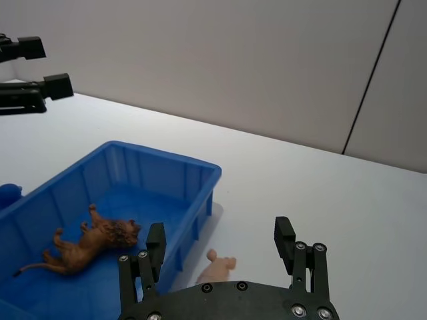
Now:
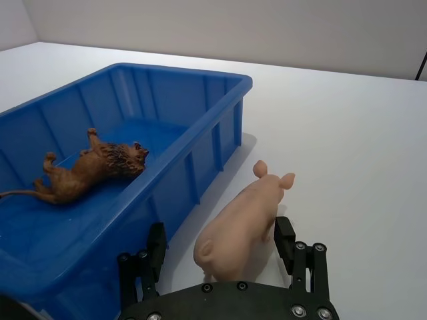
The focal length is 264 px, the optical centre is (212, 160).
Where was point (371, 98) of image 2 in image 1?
[310, 170]
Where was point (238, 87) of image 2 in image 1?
[212, 179]
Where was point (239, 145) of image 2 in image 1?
[210, 215]
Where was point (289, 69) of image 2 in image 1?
[249, 136]
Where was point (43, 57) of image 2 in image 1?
hidden
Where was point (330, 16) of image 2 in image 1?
[281, 100]
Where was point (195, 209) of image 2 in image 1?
[178, 276]
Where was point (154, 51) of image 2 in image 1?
[132, 105]
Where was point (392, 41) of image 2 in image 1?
[326, 124]
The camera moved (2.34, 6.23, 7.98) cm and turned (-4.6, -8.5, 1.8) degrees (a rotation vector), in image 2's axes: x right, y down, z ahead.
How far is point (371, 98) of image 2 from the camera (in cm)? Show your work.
Match in image 1: (310, 170)
Lens distortion: small
Without the rotation = (310, 170) rotated by (4.6, 8.5, -1.8) degrees = (358, 145)
Disparity in y = 145 - 98 = 47 px
Pixels from centre = 145 - 160 = -15 px
Depth = (focal length × move down - pixels from centre × move ahead) / disparity = (264 × 6.23 - (-15) × 7.98) / 47 = (1644.72 - (-119.7)) / 47 = 1764.42 / 47 = 37.5 cm
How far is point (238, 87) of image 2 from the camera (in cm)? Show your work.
Match in image 1: (212, 179)
Lens distortion: small
Without the rotation = (212, 179) rotated by (4.6, 8.5, -1.8) degrees = (252, 157)
Disparity in y = 157 - 87 = 70 px
Pixels from centre = 157 - 160 = -3 px
Depth = (focal length × move down - pixels from centre × move ahead) / disparity = (264 × 6.23 - (-3) × 7.98) / 70 = (1644.72 - (-23.94)) / 70 = 1668.66 / 70 = 23.8 cm
